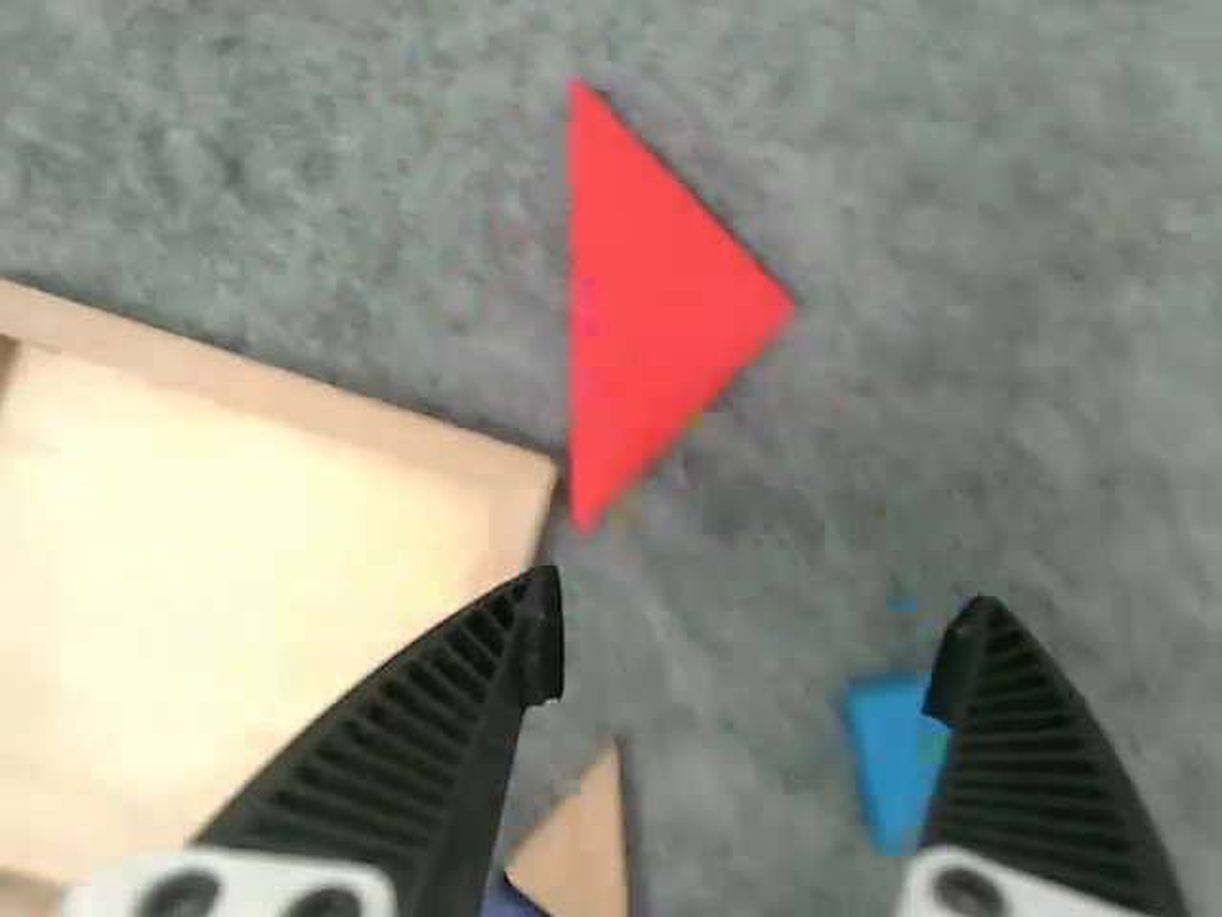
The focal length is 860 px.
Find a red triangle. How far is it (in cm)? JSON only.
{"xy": [650, 323], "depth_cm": 19.3}
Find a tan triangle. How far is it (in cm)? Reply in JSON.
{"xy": [585, 841], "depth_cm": 18.7}
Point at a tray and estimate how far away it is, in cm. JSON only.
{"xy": [287, 398], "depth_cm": 17.4}
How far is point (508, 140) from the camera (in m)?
0.19
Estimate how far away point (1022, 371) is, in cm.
20.7
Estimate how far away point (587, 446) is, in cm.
19.0
